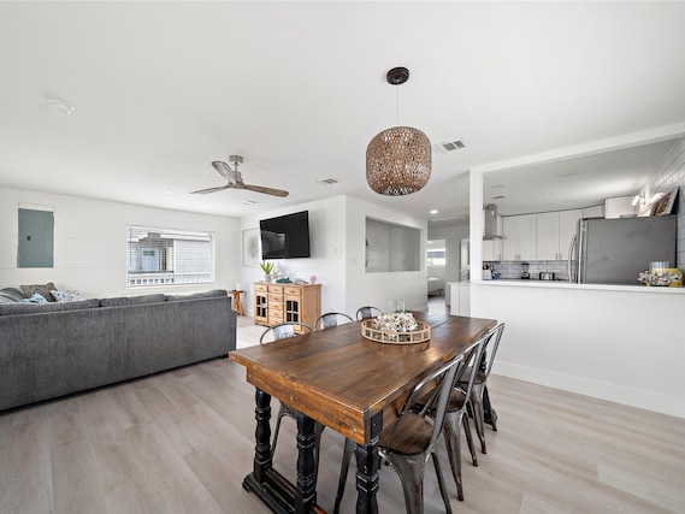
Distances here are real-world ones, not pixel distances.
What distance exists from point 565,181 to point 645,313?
2.30 m

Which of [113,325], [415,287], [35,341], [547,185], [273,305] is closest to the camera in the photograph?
[35,341]

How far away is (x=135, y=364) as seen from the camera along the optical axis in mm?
2954

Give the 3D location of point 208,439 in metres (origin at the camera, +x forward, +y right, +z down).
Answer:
(2.03, -0.98, 1.33)

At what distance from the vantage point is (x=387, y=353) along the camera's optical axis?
167 cm

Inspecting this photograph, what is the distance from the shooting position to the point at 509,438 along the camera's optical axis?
2.16 meters

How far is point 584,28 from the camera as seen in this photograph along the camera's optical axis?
151cm

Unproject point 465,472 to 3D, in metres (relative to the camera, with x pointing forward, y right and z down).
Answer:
(1.81, 0.75, 1.33)

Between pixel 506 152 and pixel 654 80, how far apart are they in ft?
3.99

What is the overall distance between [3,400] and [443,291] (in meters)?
10.6

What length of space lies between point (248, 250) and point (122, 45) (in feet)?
19.3

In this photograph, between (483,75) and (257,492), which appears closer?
(257,492)

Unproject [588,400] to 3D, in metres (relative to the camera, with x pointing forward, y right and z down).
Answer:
(2.83, 2.29, 1.35)

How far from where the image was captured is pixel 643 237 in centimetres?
301

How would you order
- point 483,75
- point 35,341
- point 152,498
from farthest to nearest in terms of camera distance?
point 35,341 → point 483,75 → point 152,498

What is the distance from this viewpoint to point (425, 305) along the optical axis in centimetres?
794

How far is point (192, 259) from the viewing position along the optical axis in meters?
6.62

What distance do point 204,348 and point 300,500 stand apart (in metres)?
2.68

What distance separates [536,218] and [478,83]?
18.7 feet

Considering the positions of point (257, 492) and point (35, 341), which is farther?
point (35, 341)

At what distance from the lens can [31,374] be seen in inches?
93.2

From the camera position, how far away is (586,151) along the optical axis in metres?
2.99

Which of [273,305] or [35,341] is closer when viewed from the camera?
[35,341]
